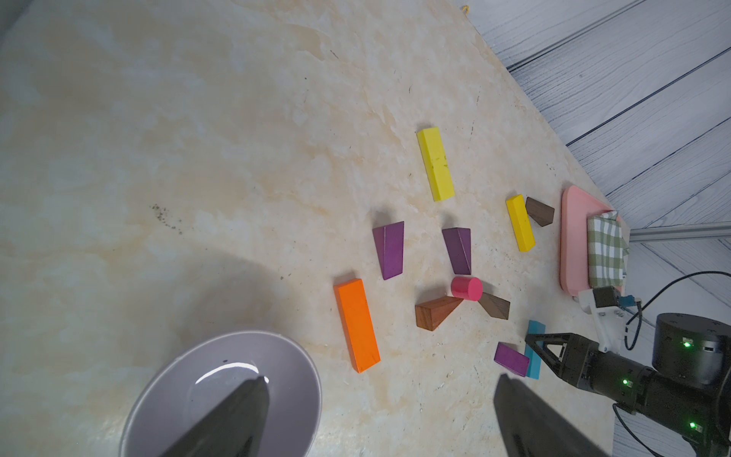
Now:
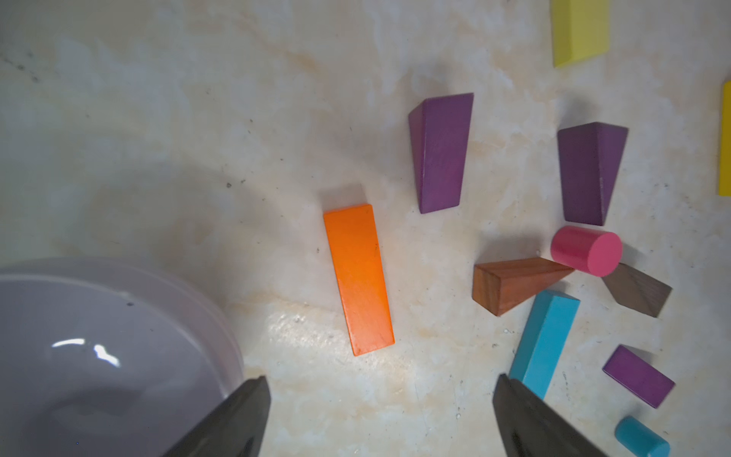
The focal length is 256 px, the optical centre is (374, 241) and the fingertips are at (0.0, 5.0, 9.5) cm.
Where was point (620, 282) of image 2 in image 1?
[487, 303]
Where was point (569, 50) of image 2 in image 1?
[439, 195]
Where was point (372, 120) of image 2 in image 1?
[355, 234]
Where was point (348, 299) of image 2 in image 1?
[353, 336]
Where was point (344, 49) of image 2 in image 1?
[339, 203]
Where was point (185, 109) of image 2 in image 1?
[260, 239]
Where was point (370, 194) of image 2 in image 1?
[357, 273]
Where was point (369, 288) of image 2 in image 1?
[364, 327]
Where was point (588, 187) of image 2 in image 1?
[460, 256]
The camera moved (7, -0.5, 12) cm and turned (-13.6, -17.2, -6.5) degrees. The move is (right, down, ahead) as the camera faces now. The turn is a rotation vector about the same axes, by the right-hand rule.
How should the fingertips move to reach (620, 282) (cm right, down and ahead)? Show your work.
Match in image 1: (487, 303)
Lens distortion: small
Without the rotation = (487, 303) rotated by (13.6, 17.2, 6.5) degrees = (583, 266)
Disparity in x = 583 - 620 = -37 px
Pixels from centre = 583 - 374 = 209 px
Depth = (focal length × move right - pixels from centre × move ahead) / disparity = (256 × 7 - 209 × 12) / (-37) = (1792 - 2508) / (-37) = -716 / (-37) = 19.4 cm
Right of the camera ≈ 18.7 cm
Down from the camera ≈ 2.8 cm
From the fingertips = (right, down, depth) - fingertips = (18.7, 2.8, 19.4) - (0.0, 5.0, 9.5) = (18.7, -2.2, 9.9) cm
If I closed now, would that point be between the fingertips? no
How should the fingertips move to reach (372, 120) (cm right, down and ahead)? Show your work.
Match in image 1: (355, 234)
Lens distortion: small
Without the rotation = (355, 234) rotated by (13.6, 17.2, 6.5) degrees = (438, 173)
Disparity in x = 438 - 372 = 66 px
Pixels from centre = 438 - 374 = 64 px
Depth = (focal length × move right - pixels from centre × move ahead) / disparity = (256 × 7 - 64 × 12) / 66 = (1792 - 768) / 66 = 1024 / 66 = 15.5 cm
Right of the camera ≈ -0.1 cm
Down from the camera ≈ -6.9 cm
From the fingertips = (right, down, depth) - fingertips = (-0.1, -6.9, 15.5) - (0.0, 5.0, 9.5) = (-0.1, -11.9, 6.0) cm
If I closed now, would that point be between the fingertips? no
